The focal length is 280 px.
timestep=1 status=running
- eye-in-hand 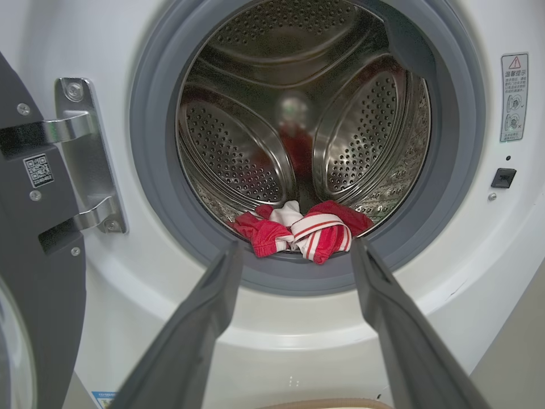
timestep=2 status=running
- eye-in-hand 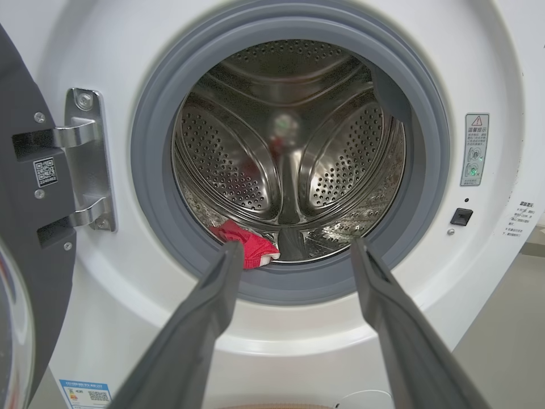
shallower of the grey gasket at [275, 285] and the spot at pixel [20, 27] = the spot at pixel [20, 27]
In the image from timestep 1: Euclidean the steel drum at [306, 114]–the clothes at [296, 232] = 29 centimetres
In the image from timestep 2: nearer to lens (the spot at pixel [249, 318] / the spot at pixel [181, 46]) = the spot at pixel [181, 46]
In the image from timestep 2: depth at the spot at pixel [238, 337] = 39 centimetres
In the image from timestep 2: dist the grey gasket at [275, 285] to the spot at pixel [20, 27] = 35 centimetres
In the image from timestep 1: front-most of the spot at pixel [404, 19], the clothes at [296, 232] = the spot at pixel [404, 19]
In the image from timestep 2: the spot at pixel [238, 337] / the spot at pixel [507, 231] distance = 37 centimetres
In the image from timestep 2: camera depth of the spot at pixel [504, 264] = 32 centimetres
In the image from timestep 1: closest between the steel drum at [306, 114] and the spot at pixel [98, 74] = the spot at pixel [98, 74]
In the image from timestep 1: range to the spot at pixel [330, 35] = 49 centimetres
